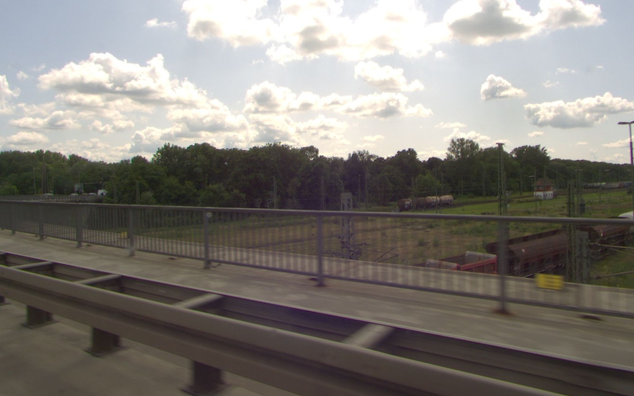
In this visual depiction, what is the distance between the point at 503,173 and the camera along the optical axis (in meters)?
52.8

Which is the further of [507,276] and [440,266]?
[507,276]

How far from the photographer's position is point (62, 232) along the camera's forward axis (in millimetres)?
10358

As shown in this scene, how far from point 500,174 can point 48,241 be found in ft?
175

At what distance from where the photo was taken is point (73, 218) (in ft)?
32.4

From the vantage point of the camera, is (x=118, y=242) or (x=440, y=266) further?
(x=440, y=266)

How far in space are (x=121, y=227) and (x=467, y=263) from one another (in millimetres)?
32031

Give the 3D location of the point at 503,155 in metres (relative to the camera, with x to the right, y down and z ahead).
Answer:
(25.14, -5.54, 53.03)

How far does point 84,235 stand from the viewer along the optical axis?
9.54 m

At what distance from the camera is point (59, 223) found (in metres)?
10.5

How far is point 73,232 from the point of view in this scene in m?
9.90

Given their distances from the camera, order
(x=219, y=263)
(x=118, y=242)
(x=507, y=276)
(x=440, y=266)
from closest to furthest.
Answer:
(x=219, y=263), (x=118, y=242), (x=440, y=266), (x=507, y=276)

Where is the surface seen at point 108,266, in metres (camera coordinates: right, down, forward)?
(-3.62, 1.15, 7.18)

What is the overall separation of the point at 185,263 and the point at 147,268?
65cm

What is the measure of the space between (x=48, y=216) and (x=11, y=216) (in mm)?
3037

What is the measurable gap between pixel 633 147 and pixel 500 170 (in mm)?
32519

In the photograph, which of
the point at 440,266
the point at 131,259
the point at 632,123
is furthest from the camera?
the point at 440,266

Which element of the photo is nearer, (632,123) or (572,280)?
(632,123)

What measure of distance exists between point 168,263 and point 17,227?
27.1 ft

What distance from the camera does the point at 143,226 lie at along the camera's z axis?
8.00 meters

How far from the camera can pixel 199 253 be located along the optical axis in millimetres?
8321

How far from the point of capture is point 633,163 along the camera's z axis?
71.0 feet

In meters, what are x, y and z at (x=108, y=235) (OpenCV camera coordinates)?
(-4.50, 0.78, 8.89)
